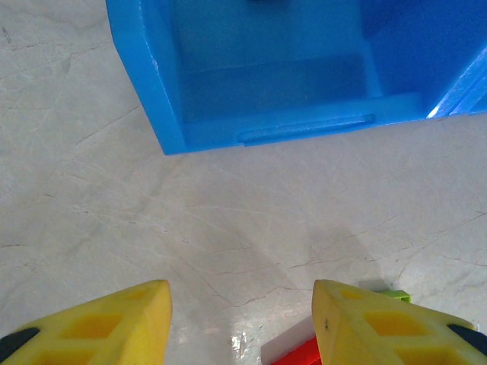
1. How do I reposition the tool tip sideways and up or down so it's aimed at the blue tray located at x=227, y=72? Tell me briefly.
I'd say 9 millimetres left and 51 millimetres up.
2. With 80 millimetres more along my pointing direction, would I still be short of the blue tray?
yes
